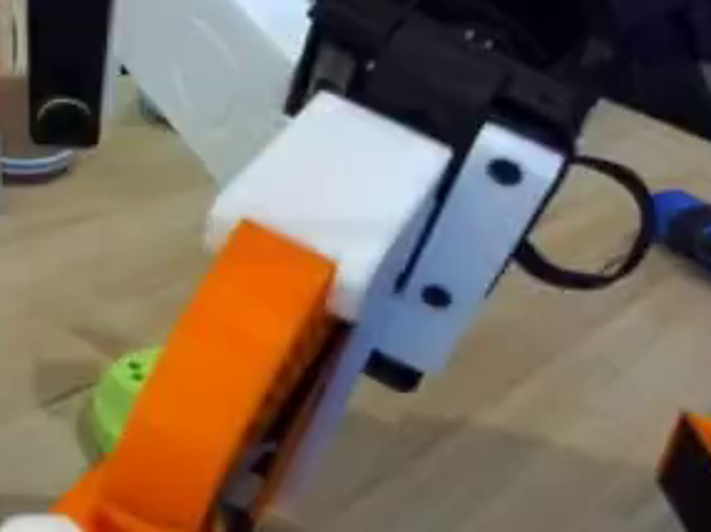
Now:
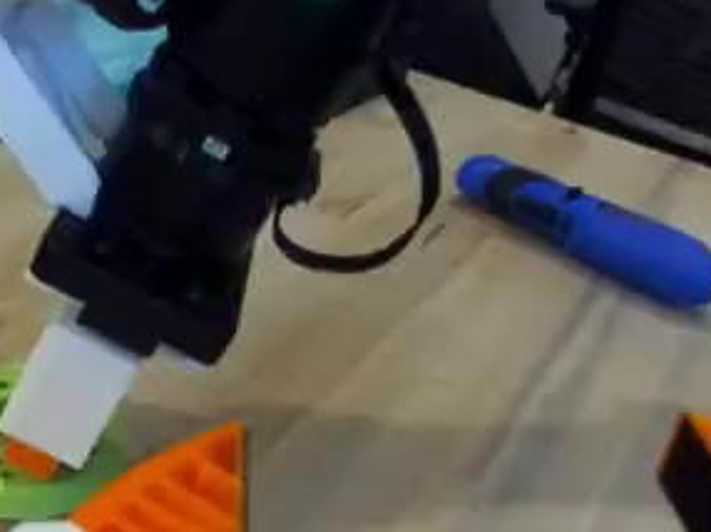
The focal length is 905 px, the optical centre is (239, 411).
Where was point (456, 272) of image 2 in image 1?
[630, 306]
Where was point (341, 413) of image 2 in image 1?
[497, 432]
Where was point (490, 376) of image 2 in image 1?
[657, 415]
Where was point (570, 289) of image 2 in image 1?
out of view
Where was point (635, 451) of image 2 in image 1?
out of view
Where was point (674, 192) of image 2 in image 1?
out of view
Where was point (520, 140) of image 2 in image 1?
out of view
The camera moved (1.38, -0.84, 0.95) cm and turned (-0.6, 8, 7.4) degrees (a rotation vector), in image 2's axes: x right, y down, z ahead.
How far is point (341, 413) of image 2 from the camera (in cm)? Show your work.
Match in image 1: (497, 432)
Lens distortion: small
Corrected for the turn = (497, 432) rotated by (0.6, -8, -7.4) degrees = (365, 398)
Disparity in x = 365 - 341 = 24 px
Pixels from centre = 365 - 239 = 126 px
Depth = (focal length × move right - pixels from centre × move ahead) / disparity = (905 × 1.38 - 126 × 0.95) / 24 = (1248.9 - 119.7) / 24 = 1129.2 / 24 = 47.1 cm
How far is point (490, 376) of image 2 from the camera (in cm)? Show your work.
Match in image 1: (657, 415)
Lens distortion: small
Corrected for the turn = (657, 415) rotated by (0.6, -8, -7.4) degrees = (509, 362)
Disparity in x = 509 - 490 = 19 px
Pixels from centre = 509 - 239 = 270 px
Depth = (focal length × move right - pixels from centre × move ahead) / disparity = (905 × 1.38 - 270 × 0.95) / 19 = (1248.9 - 256.5) / 19 = 992.4 / 19 = 52.2 cm
